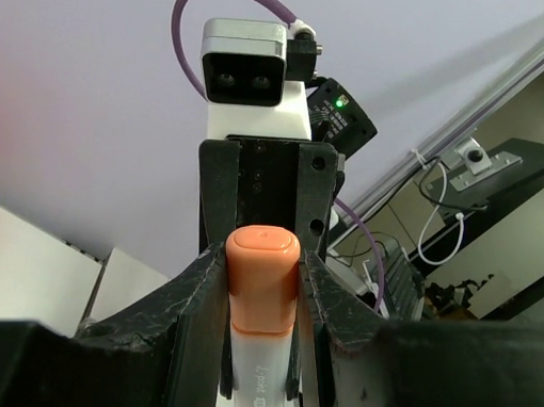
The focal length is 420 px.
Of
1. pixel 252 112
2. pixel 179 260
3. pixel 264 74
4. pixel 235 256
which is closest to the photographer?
pixel 235 256

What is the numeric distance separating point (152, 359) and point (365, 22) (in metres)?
0.670

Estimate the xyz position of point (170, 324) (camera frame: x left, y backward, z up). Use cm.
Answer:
(1.9, -7.9, -2.3)

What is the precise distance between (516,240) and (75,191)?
4.345 metres

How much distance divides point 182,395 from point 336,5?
64.5 cm

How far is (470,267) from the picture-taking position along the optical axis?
4.342 metres

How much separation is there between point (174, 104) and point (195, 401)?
658mm

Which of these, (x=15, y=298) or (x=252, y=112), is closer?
(x=252, y=112)

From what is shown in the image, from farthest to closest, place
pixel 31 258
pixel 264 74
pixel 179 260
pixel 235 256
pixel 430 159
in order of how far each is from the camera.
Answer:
pixel 179 260, pixel 430 159, pixel 31 258, pixel 264 74, pixel 235 256

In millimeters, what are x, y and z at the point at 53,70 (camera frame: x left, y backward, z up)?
(338, -652, 206)

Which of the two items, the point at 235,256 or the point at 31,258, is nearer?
the point at 235,256

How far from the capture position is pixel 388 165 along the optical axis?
2.566 feet

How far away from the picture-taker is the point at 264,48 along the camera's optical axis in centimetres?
20.6

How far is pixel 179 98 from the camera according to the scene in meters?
0.696

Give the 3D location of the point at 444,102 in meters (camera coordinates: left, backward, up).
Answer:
(-0.302, -0.728, 0.177)

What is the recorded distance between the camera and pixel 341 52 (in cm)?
65.9

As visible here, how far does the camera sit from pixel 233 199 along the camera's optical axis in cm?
21.8

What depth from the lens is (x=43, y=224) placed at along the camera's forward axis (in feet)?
2.560

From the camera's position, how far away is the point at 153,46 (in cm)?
64.7

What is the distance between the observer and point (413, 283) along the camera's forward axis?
0.981 metres

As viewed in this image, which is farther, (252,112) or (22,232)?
(22,232)

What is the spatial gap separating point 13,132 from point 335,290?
2.460 feet

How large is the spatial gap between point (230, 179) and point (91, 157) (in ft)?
1.941
